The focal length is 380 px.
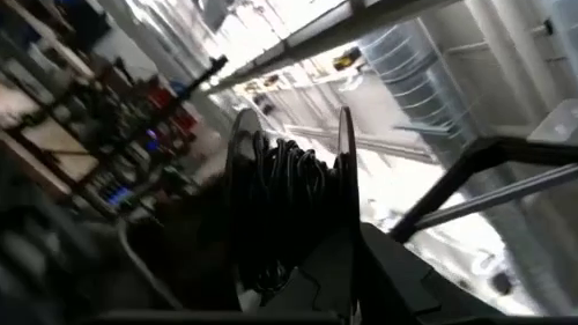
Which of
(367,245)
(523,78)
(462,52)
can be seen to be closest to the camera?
(367,245)

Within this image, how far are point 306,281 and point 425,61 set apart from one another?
2700 mm

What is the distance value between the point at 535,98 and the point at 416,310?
2.55 metres

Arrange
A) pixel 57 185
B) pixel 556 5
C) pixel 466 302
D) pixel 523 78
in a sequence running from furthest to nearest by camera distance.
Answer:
1. pixel 523 78
2. pixel 57 185
3. pixel 556 5
4. pixel 466 302

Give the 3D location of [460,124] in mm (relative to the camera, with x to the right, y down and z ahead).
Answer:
(1241, -276, 2630)

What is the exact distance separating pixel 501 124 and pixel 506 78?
57.0cm

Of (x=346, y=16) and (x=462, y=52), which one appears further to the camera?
(x=462, y=52)

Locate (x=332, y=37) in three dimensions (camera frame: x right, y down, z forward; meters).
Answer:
(0.266, -0.754, 2.275)

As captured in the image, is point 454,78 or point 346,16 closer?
point 346,16

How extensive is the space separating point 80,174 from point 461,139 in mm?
2464

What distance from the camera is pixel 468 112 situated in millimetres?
2638

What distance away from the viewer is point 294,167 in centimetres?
12.1

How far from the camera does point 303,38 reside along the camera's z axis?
2.62 m

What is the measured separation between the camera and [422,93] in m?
2.58

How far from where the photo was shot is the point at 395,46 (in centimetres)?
247.3

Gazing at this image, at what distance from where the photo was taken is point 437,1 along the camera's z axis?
135.9cm

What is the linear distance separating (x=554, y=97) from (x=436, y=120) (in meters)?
0.77

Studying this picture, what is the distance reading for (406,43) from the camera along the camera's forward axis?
2.45m

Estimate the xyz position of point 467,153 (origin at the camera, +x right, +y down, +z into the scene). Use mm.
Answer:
(364, -19, 738)

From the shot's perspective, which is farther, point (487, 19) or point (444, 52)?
point (444, 52)

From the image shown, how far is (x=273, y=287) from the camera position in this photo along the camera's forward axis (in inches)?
4.41

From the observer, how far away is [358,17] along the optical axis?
1856mm

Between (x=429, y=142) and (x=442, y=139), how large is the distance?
12.9 cm
